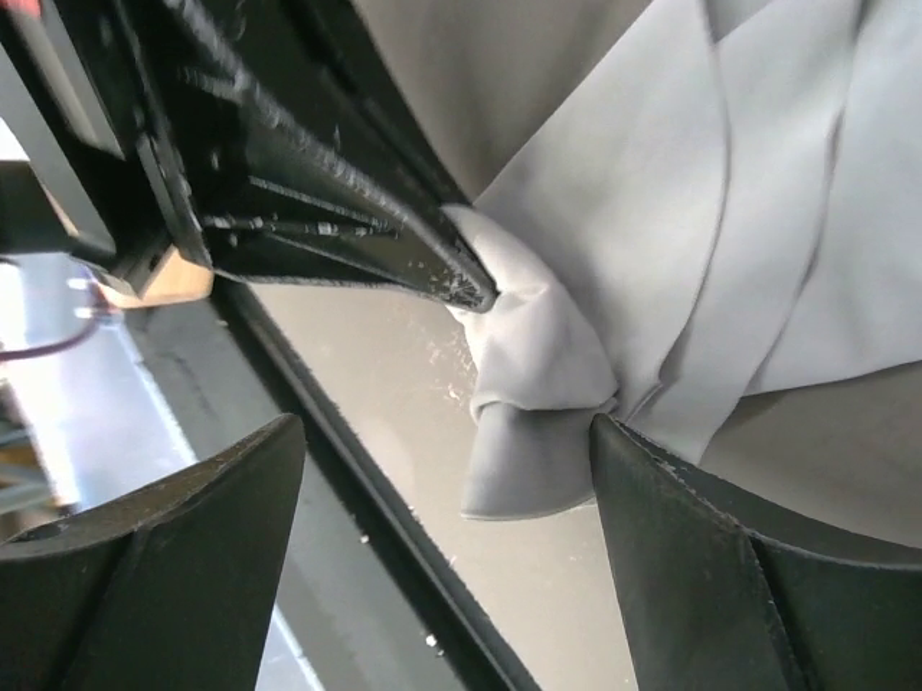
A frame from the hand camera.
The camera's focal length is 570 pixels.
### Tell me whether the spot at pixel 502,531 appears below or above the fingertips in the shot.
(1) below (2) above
(1) below

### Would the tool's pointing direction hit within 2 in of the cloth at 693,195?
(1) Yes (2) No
(2) No

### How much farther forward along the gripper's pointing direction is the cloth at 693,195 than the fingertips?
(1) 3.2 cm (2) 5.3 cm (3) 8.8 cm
(1) 3.2 cm

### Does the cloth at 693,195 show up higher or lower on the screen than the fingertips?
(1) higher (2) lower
(1) higher

